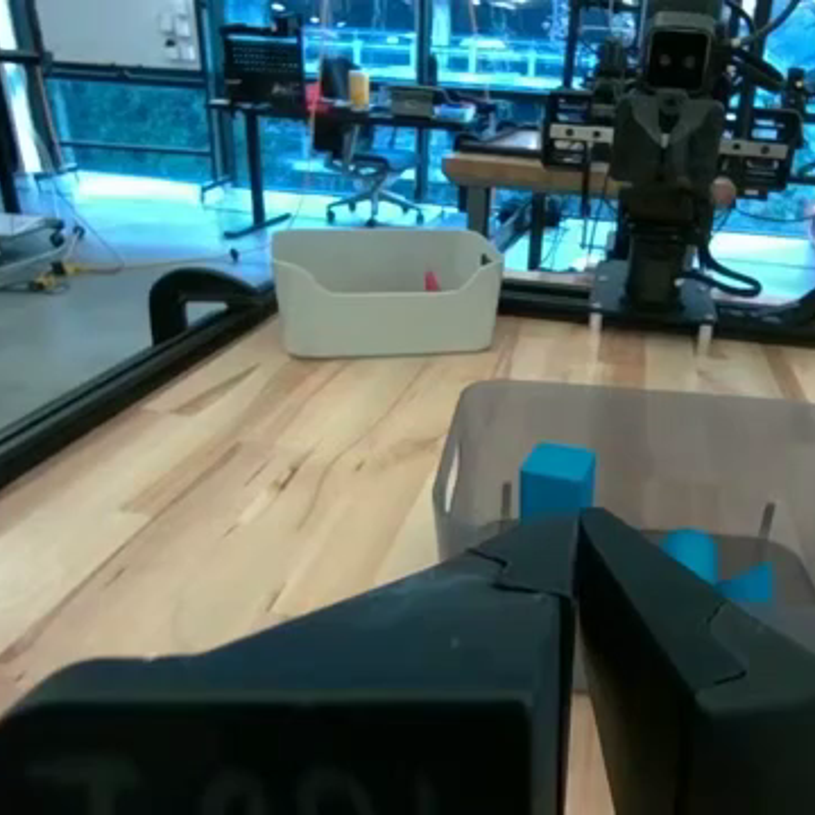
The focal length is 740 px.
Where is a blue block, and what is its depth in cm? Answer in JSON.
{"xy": [558, 472], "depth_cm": 33.1}
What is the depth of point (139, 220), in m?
4.278
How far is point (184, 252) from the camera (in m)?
3.814
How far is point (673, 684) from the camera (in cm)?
6.1
